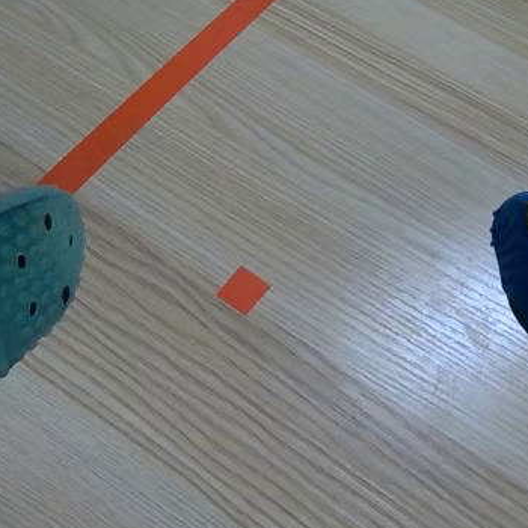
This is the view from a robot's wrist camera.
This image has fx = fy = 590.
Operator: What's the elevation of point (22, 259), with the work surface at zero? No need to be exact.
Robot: 0.19m
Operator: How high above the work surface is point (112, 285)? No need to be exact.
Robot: 0.00m
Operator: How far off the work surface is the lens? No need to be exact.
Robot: 0.29m
